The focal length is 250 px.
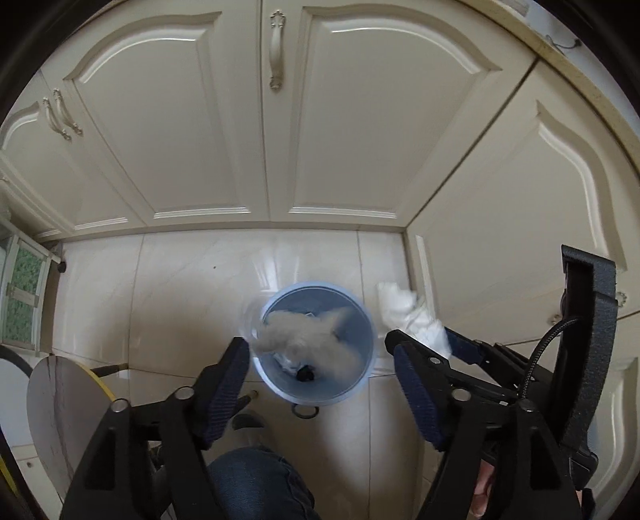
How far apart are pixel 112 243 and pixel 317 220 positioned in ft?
2.602

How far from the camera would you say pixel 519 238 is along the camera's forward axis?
38.9 cm

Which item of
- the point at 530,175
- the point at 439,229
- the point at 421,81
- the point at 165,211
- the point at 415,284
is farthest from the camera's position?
the point at 415,284

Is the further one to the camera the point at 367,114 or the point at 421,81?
the point at 367,114

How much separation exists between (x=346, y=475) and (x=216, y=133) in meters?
0.962

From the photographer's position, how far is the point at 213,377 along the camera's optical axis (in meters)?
0.086

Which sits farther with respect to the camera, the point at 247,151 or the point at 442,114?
the point at 247,151

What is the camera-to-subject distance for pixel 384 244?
0.849m

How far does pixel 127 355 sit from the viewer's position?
660 millimetres

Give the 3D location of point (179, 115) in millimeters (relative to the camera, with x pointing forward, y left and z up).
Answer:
(314, 237, 281)

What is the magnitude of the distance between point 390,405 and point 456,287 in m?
0.414

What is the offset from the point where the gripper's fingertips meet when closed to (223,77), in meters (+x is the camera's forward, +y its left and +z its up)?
(0.134, 0.142, 0.334)

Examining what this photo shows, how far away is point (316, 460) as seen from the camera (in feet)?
2.168

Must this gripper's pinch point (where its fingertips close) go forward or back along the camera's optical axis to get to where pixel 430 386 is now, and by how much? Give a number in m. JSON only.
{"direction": "back", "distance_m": 0.048}

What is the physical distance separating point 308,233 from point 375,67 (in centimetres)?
60.2

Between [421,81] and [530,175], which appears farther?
[530,175]

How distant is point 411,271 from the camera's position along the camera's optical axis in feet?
2.714

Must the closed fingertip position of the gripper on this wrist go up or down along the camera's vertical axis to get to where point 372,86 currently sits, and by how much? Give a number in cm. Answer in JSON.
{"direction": "up", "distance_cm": 33.4}

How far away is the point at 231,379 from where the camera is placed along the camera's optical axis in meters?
0.093

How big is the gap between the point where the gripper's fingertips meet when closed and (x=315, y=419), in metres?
0.680

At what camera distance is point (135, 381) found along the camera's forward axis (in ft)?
2.115

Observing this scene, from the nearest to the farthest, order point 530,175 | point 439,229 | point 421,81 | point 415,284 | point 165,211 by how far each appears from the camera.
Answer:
point 421,81 → point 530,175 → point 165,211 → point 439,229 → point 415,284

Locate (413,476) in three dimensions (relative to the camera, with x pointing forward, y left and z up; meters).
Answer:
(0.659, -0.319, -0.666)

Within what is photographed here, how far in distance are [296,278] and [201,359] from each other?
39.0cm

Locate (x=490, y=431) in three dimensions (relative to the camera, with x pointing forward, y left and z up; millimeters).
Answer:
(61, -56, -49)

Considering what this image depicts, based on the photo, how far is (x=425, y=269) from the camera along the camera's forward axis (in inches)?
30.43

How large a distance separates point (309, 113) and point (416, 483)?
108.3 centimetres
